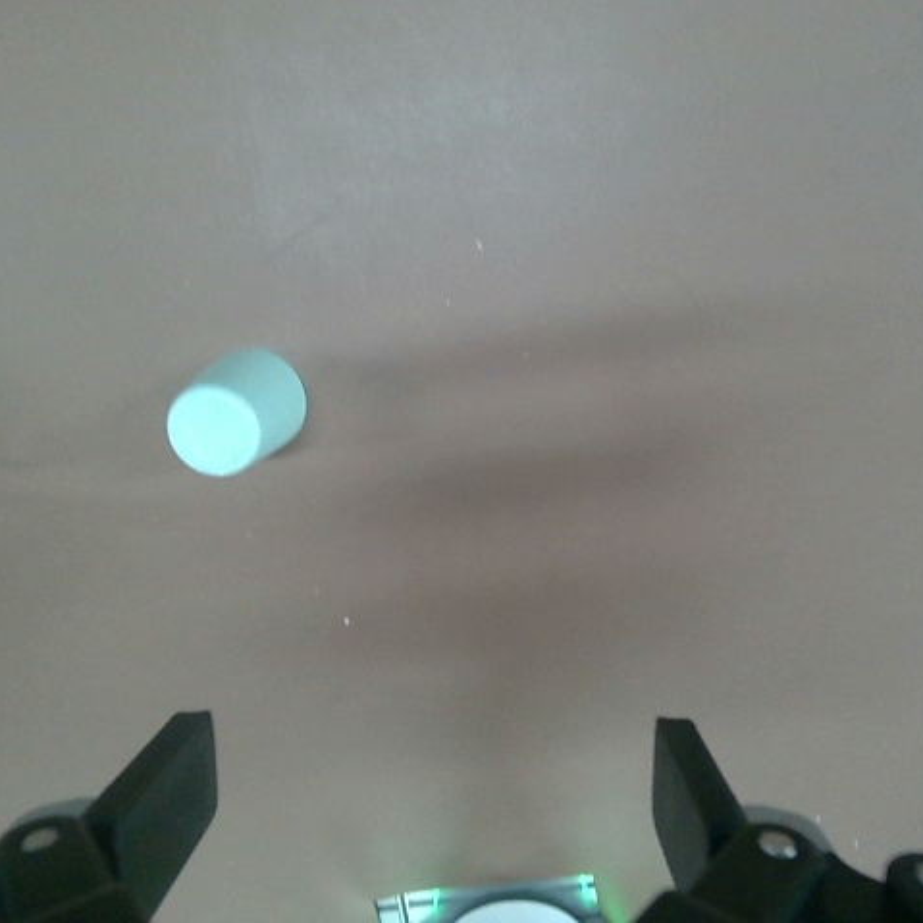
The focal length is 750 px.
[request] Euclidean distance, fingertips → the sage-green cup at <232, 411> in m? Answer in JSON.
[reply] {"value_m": 0.325}
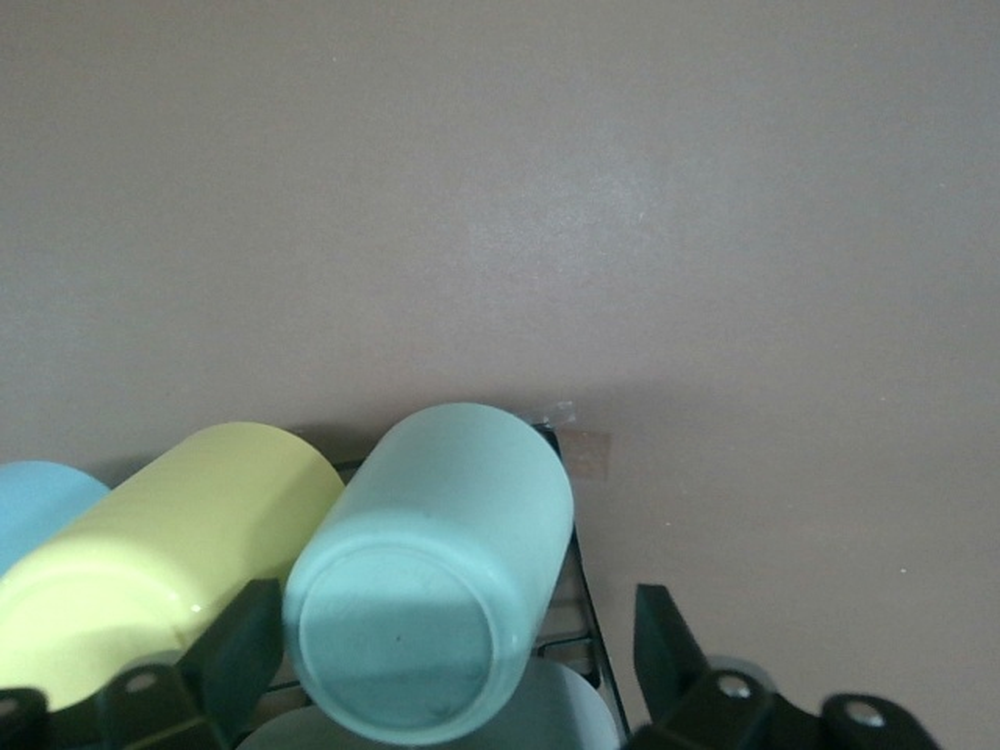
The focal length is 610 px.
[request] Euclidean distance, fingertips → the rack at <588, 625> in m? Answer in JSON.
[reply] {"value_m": 0.154}
